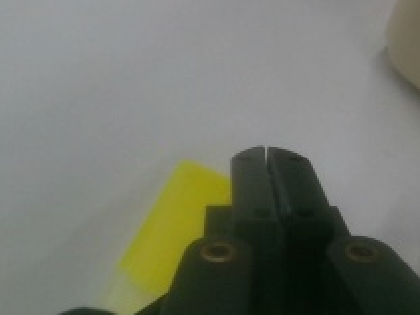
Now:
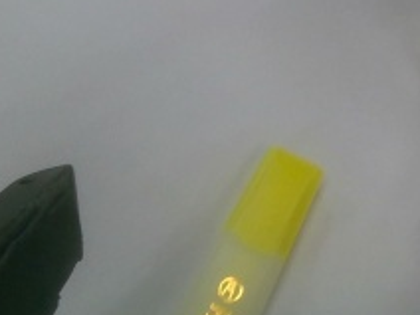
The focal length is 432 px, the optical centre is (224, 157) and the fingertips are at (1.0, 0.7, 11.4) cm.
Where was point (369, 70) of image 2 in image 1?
[309, 62]
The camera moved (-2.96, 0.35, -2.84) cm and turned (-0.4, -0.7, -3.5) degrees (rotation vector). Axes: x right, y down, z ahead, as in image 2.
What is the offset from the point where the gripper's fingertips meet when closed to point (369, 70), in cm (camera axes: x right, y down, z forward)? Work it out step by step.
Same point in image 1: (309, 62)
Lens distortion: small
Without the rotation = (309, 62) rotated by (0.4, 0.7, 3.5) degrees = (320, 64)
Disparity in x = 320 - 369 = -49 px
Pixels from centre = 320 - 224 = 96 px
Depth = (focal length * move right - pixels from centre * move ahead) / disparity = (432 * (-2.96) - 96 * (-2.84)) / (-49) = (-1278.72 - (-272.64)) / (-49) = -1006.08 / (-49) = 20.5 cm
Right of the camera = (x - centre x) * depth / focal length = (369 - 224) * 20.5 / 432 = 6.9 cm
Down from the camera = (y - centre y) * depth / focal length = (70 - 157) * 20.5 / 432 = -4.1 cm
Offset = (right, down, depth) - fingertips = (6.9, -4.1, 20.5) - (1.0, 0.7, 11.4) = (5.9, -4.8, 9.1) cm
Between the fingers? no
